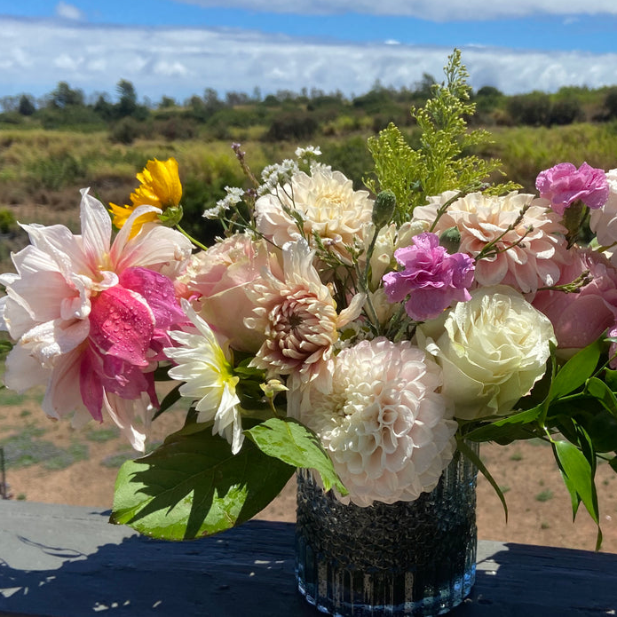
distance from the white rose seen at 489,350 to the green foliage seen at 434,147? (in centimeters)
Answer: 15.4 cm
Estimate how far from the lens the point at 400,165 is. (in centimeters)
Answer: 68.0 cm
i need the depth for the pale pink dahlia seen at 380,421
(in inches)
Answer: 23.7 in
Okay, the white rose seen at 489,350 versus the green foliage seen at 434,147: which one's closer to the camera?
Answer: the white rose
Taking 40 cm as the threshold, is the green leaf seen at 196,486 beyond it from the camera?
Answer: yes
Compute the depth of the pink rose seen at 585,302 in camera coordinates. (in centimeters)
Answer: 64.3 cm
